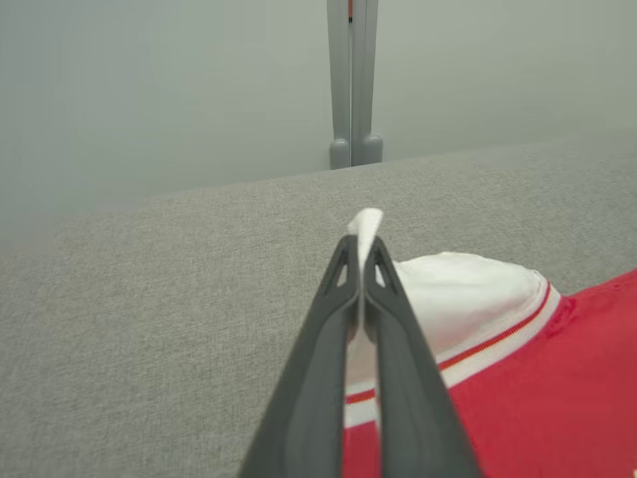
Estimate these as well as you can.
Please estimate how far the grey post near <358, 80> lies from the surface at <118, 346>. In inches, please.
About 19.9 in apart.
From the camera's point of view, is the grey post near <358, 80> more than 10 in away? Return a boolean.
True
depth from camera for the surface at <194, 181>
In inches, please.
About 24.0 in from the camera.
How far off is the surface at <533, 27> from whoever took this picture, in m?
0.503 m.
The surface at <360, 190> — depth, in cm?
Roughly 28.6 cm.
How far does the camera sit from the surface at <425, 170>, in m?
Looks like 0.307 m.
